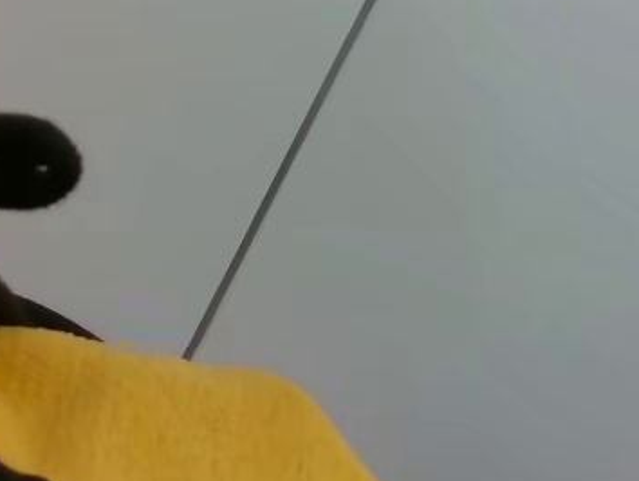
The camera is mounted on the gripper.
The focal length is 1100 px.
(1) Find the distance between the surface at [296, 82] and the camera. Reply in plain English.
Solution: The depth is 422 mm.
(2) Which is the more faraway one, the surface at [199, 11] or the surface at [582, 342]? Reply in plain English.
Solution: The farther one is the surface at [582, 342].
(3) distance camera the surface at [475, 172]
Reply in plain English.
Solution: Estimated at 469 mm.
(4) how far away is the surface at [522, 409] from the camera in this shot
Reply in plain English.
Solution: About 501 mm from the camera.
